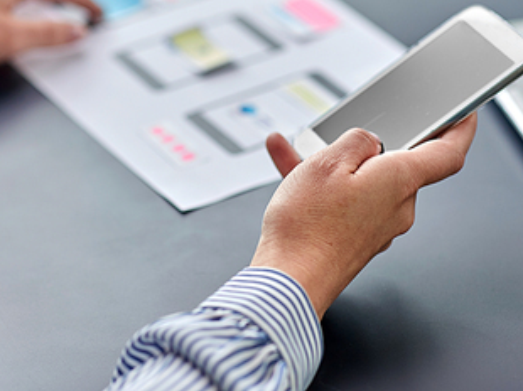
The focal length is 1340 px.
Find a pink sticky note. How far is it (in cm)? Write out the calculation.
Location: (311, 12)
Opposite edges: (287, 0), (336, 24)
Size in pixels = √((336 - 287)² + (24 - 0)²) = 55 px
Actual size ≈ 3.8 cm
Depth = focal length · actual size / size in pixels = 1340 · 3.8 / 55 = 92.6 cm
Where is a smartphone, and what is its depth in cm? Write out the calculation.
Location: (431, 85)
Opposite edges: (299, 152), (520, 36)
Size in pixels = √((520 - 299)² + (152 - 36)²) = 250 px
Actual size ≈ 14.3 cm
Depth = focal length · actual size / size in pixels = 1340 · 14.3 / 250 = 76.6 cm
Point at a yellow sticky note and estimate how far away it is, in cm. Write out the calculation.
Location: (199, 51)
Opposite edges: (174, 34), (226, 64)
Size in pixels = √((226 - 174)² + (64 - 34)²) = 60 px
Actual size ≈ 4.1 cm
Depth = focal length · actual size / size in pixels = 1340 · 4.1 / 60 = 91.6 cm
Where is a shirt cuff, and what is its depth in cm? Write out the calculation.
Location: (277, 317)
Opposite edges: (238, 273), (319, 363)
Size in pixels = √((319 - 238)² + (363 - 273)²) = 121 px
Actual size ≈ 6.1 cm
Depth = focal length · actual size / size in pixels = 1340 · 6.1 / 121 = 67.6 cm
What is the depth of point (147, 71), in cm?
89.3
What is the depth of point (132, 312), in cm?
73.3
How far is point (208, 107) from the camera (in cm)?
85.9
